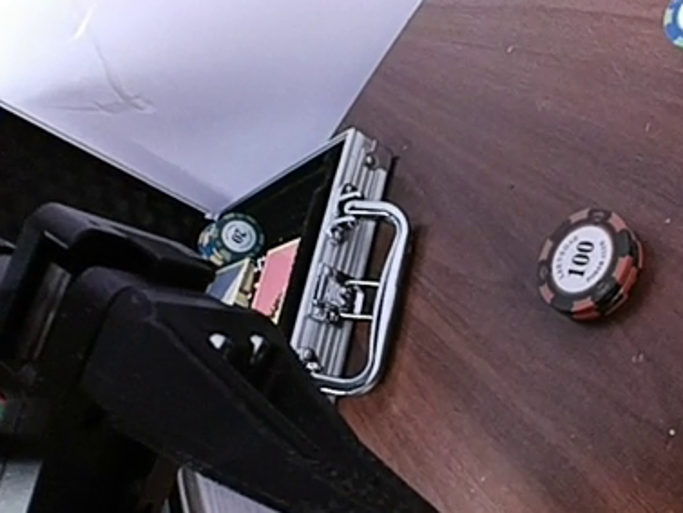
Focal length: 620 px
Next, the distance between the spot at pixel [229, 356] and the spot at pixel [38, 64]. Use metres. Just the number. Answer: 0.432
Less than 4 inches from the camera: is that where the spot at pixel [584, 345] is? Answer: No.
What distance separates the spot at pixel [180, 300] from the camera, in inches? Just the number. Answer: 4.5
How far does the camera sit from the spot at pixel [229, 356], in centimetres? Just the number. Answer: 12.0
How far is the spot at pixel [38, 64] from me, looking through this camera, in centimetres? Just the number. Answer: 44.4
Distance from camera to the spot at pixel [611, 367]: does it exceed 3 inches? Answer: Yes.
